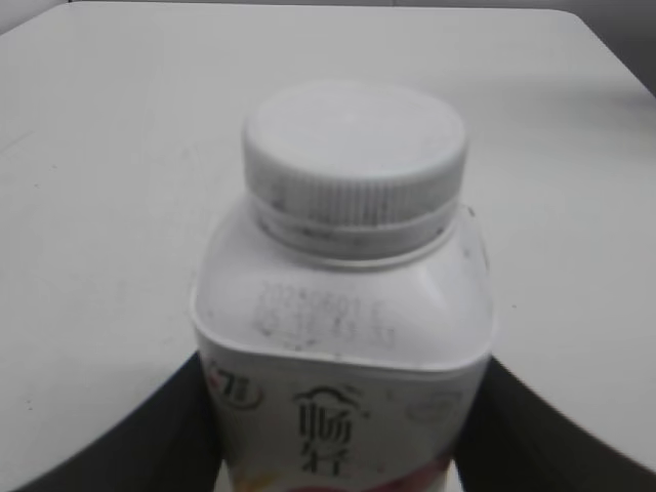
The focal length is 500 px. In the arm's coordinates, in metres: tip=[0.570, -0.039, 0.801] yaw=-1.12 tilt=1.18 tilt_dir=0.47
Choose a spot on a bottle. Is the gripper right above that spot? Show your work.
Bottle: at (344, 347)
Where the gripper would land: (339, 378)
Offset right in the picture ≈ 0.002 m
Offset up in the picture ≈ -0.020 m, after correcting for the viewing angle (in raw pixels, the point is above the landing spot)
Picture right, in the arm's axes = (cos(yaw), sin(yaw)) = (cos(-1.12), sin(-1.12)) = (0.436, -0.900)
Picture up, in the arm's axes = (-sin(yaw), cos(yaw)) = (0.900, 0.436)
Move = offset right × picture right + offset up × picture up = 0.002 × (0.436, -0.900) + (-0.020) × (0.900, 0.436) = (-0.017, -0.011) m
Goal = tip + move = (0.570, -0.039) + (-0.017, -0.011) = (0.553, -0.050) m
Distance to move = √((-0.017)² + (-0.011)²) = 0.02025 m
Lined up (within 0.02 m)? 0.02025 ≥ 0.02, so no
